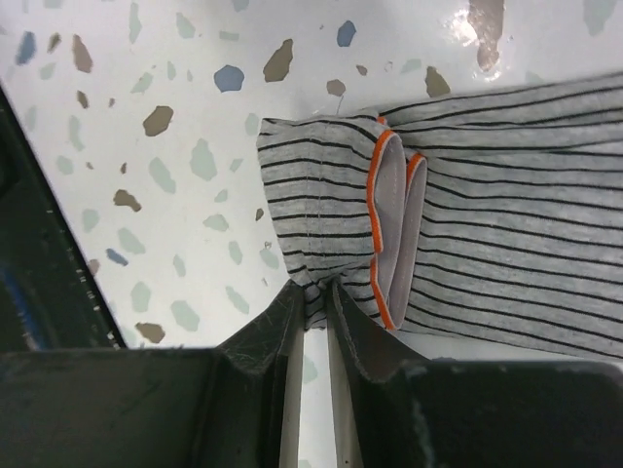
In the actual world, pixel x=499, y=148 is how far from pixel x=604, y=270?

5.4cm

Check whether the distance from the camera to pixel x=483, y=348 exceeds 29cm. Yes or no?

no

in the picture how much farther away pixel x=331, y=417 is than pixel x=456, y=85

4.0cm

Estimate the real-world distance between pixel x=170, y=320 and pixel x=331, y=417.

9.9cm

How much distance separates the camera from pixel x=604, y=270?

12.9cm

